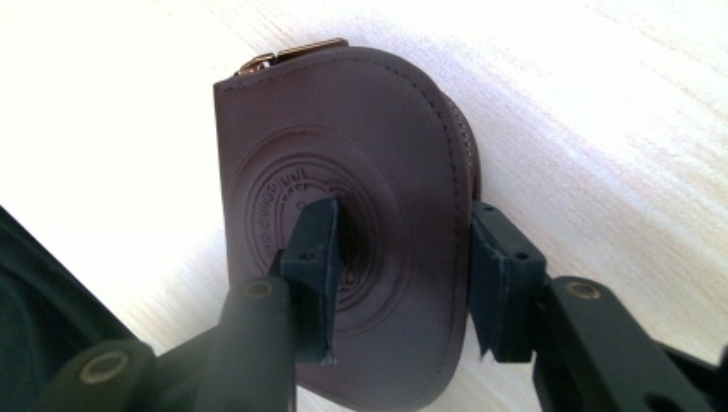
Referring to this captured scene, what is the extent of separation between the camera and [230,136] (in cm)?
11.8

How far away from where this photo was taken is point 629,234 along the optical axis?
0.117m

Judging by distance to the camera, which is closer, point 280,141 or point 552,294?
point 552,294

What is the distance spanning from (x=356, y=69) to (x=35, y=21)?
0.155 meters

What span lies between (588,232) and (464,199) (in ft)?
0.200

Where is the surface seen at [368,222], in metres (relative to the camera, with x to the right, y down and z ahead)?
(0.001, 0.004, 0.099)

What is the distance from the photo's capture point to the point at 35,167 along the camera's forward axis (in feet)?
0.585

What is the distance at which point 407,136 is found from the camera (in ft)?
0.335

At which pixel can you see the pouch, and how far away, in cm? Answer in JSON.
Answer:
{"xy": [349, 212], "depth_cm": 9.7}

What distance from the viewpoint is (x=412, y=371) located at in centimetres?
11.7

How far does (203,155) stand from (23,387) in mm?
216

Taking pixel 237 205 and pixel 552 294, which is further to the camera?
pixel 237 205

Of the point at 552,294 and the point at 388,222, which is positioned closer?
the point at 552,294

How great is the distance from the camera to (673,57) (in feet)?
0.340

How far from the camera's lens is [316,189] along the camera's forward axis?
4.35 inches

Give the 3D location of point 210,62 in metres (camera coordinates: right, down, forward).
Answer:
(-0.058, -0.054, 0.141)

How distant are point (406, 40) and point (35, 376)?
11.54 inches

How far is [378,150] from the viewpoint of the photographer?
0.105m
